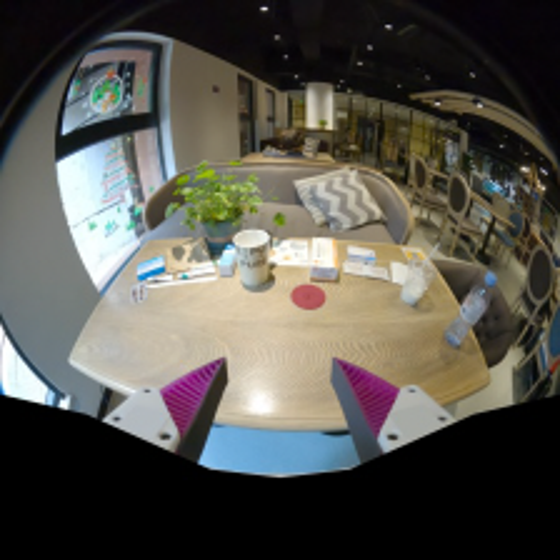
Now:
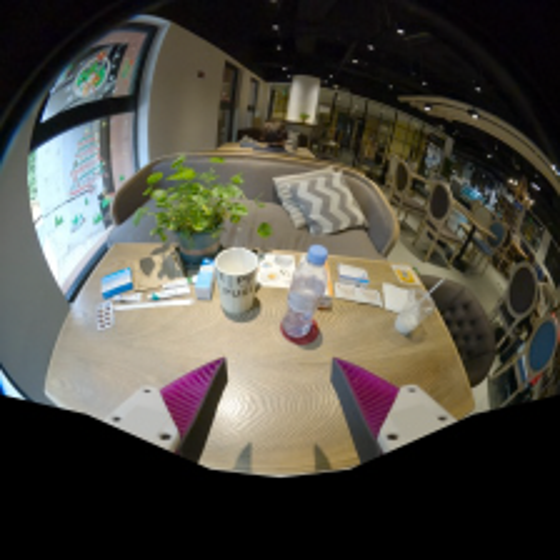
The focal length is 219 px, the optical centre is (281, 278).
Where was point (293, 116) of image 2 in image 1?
[312, 123]
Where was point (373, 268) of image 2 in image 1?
[382, 250]
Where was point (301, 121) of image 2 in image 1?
[320, 127]
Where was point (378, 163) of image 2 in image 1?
[401, 165]
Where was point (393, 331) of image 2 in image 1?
[399, 301]
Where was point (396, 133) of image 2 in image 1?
[413, 132]
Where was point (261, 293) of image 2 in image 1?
[276, 270]
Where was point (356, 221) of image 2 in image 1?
[373, 216]
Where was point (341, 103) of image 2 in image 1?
[357, 107]
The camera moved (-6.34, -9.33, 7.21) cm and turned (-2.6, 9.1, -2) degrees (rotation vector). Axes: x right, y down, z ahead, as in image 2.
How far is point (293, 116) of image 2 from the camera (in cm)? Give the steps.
In image 1: (312, 123)
Lens distortion: too large to triangulate
Depth by eye ≈ 392.3 cm
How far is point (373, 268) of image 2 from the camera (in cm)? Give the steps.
In image 1: (382, 250)
Lens distortion: too large to triangulate
Depth by eye ≈ 71.3 cm
